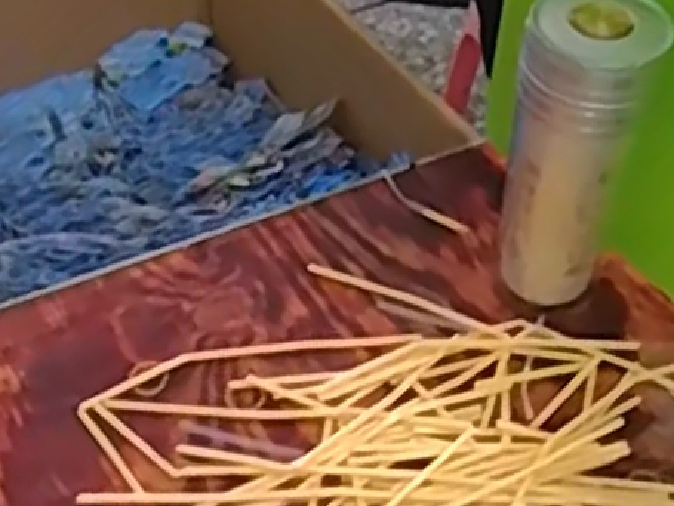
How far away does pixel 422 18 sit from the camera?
6.325 feet

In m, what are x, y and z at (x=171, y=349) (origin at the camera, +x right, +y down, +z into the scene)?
(-0.091, 0.053, 0.631)

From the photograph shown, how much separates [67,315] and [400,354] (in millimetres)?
189

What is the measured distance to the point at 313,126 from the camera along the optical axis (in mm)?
1057

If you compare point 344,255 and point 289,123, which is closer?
point 344,255

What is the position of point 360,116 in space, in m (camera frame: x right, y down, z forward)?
(0.025, -0.142, 1.185)

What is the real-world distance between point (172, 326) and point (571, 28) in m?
0.273

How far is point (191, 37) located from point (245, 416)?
70.2cm

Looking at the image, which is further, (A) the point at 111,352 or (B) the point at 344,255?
(B) the point at 344,255

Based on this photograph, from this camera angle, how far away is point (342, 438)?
0.582 m

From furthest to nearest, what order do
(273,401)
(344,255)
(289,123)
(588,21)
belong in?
(289,123)
(344,255)
(273,401)
(588,21)

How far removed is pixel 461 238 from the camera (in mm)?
698

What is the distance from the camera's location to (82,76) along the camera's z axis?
1179mm

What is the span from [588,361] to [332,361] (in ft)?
0.462

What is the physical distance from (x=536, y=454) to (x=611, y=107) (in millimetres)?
175

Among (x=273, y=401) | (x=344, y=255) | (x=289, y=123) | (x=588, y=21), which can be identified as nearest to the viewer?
(x=588, y=21)

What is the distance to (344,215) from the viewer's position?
0.711 metres

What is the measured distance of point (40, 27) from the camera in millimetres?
1135

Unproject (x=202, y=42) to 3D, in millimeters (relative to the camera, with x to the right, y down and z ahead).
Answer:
(-144, -226, 1226)

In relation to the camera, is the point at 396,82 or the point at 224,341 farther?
the point at 396,82

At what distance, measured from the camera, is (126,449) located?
1.932 feet

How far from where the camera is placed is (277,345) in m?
0.636

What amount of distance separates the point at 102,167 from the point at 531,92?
2.147 ft
